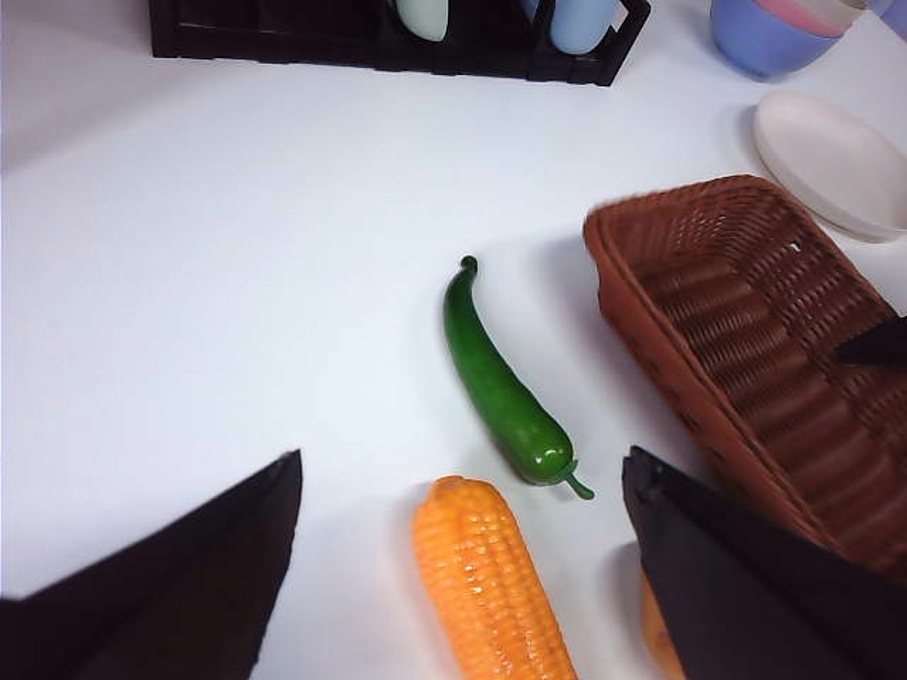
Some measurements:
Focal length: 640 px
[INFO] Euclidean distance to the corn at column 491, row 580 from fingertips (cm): 15.3
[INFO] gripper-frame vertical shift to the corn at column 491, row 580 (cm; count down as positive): 11.5
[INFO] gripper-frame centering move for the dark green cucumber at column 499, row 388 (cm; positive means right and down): (1.9, 7.5)
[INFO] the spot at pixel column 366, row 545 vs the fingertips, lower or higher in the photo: lower
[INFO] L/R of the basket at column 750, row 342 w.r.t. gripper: right
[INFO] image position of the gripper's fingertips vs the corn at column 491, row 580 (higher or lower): higher
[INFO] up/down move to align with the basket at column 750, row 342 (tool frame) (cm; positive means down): 8.4
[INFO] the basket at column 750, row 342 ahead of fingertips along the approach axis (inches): 11.8
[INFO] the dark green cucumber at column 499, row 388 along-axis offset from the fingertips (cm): 20.4
